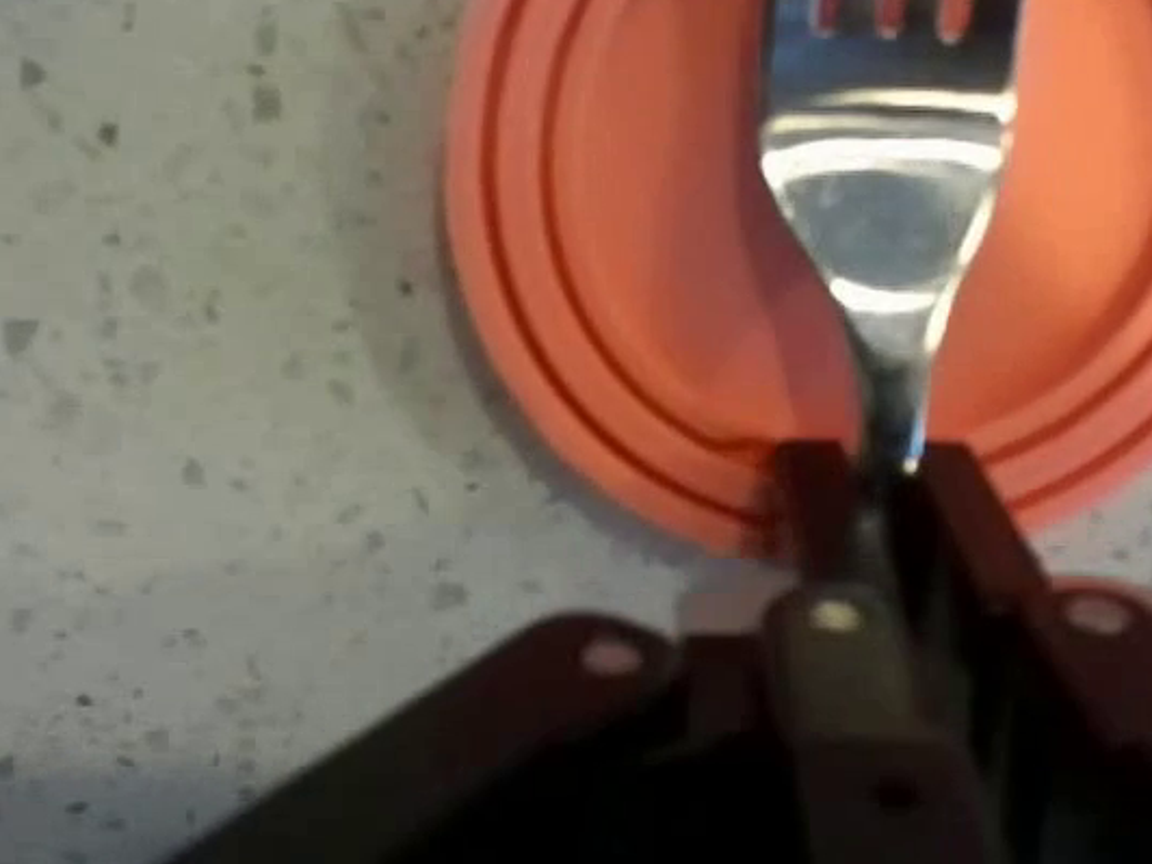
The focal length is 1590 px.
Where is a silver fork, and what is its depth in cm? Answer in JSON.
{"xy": [888, 100], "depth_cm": 15.6}
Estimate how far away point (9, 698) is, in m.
0.185
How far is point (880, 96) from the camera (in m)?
0.156
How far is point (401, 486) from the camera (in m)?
0.180
